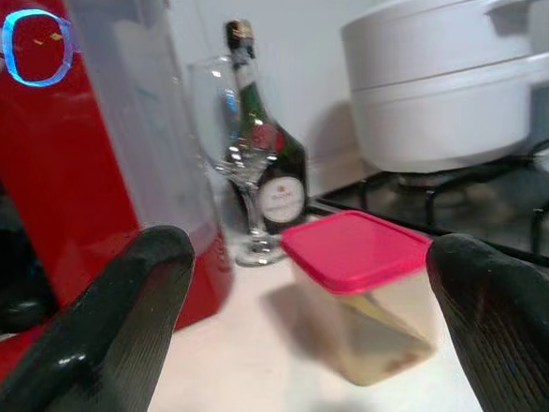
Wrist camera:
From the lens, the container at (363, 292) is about 176 millimeters away.
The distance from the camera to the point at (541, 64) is 363 millimeters.
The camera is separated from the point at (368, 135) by 421 millimeters.
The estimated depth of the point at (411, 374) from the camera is 197 millimeters.
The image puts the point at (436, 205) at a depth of 377 millimeters.
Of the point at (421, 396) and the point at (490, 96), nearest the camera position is the point at (421, 396).
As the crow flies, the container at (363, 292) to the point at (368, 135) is 278 millimeters.
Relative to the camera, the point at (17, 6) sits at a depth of 214 millimeters.
